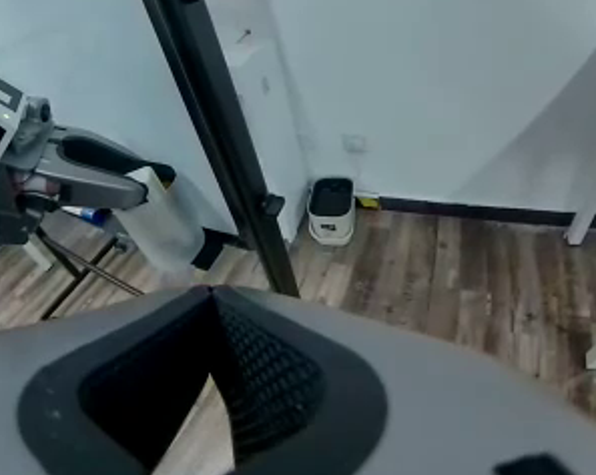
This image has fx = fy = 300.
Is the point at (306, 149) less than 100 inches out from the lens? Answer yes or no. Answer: yes
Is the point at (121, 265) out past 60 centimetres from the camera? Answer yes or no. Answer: yes
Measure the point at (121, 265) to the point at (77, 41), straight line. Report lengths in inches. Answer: 58.9 inches
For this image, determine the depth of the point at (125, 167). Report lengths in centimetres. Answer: 27.3 centimetres
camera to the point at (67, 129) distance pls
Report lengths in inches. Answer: 9.1 inches
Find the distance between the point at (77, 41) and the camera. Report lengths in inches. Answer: 7.6 inches
